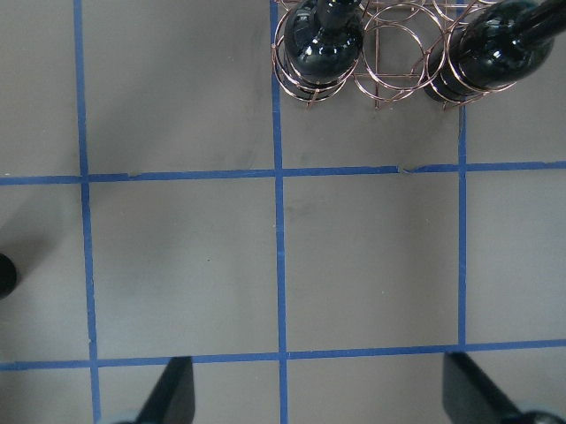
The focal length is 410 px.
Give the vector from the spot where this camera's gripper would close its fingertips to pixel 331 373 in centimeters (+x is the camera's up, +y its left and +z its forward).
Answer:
(-15.7, -4.6, 38.1)

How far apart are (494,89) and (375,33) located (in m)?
0.176

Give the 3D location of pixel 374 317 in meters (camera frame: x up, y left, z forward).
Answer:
(-0.143, -0.113, 0.538)

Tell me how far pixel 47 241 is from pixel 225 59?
32.2 centimetres

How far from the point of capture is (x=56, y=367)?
52.8 cm

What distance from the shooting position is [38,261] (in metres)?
0.519

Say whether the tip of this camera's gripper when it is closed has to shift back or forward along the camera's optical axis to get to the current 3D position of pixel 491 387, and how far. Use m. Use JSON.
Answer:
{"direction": "back", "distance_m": 0.041}

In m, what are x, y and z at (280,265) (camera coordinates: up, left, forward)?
(-0.073, 0.010, 0.530)

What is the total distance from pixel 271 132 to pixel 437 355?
1.207 ft

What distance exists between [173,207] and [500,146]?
428 millimetres

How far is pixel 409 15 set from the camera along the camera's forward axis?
514 mm

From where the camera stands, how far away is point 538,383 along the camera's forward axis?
0.551 meters

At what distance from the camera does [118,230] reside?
0.520 m

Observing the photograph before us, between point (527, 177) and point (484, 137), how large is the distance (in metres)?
0.079

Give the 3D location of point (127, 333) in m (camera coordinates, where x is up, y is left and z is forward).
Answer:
(-0.161, 0.208, 0.529)

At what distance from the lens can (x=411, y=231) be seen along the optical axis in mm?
533

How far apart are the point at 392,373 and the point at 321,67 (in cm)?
40.5

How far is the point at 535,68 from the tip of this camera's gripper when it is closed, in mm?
342

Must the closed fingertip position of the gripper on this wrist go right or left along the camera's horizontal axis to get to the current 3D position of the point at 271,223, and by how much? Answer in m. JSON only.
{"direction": "left", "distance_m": 0.033}

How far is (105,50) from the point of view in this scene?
19.90 inches

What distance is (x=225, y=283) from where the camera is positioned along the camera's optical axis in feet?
1.735

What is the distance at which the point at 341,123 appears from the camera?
1.708 ft
